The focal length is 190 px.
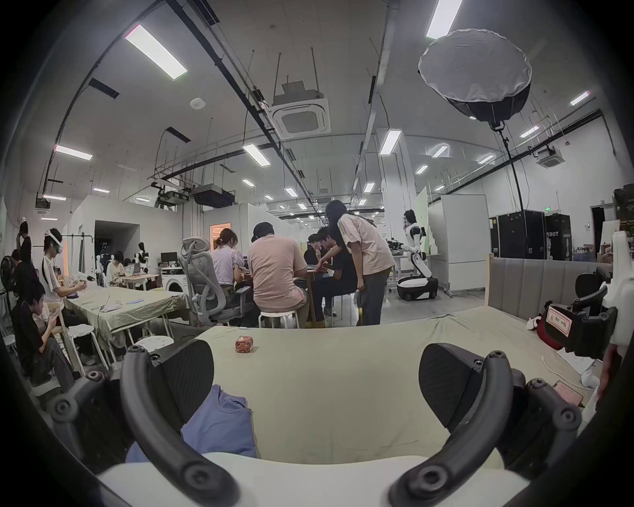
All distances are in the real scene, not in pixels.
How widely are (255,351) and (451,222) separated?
337.2 cm

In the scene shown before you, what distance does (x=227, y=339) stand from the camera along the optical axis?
94.0cm

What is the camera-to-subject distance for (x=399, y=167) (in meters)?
4.781

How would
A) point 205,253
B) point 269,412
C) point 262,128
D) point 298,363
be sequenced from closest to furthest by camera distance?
1. point 269,412
2. point 298,363
3. point 205,253
4. point 262,128

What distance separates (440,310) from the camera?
227.1 centimetres

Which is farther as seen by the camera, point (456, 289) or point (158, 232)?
point (158, 232)

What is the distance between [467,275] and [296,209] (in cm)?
575.7

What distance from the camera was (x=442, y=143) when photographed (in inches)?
175.47

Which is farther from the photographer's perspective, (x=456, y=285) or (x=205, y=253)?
(x=456, y=285)

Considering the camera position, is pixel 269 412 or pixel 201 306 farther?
pixel 201 306

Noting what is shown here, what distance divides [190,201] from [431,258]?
7573 mm

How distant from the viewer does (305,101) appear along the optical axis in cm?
234.8

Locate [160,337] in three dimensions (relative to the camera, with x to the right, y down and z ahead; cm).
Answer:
(-107.3, 57.2, 91.0)

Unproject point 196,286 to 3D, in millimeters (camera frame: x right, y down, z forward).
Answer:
(-1120, 301, 1504)

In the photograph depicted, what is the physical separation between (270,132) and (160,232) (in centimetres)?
486.2

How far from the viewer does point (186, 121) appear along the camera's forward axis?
297.2cm

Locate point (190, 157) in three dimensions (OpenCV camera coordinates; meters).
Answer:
(-3.901, -2.957, 4.402)

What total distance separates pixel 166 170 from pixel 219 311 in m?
5.987

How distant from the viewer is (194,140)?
3.743 metres

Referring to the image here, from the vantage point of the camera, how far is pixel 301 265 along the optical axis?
1618mm

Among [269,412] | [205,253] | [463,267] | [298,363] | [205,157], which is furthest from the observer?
[205,157]

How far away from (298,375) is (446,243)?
3.206 meters

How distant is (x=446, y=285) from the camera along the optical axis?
2829 millimetres
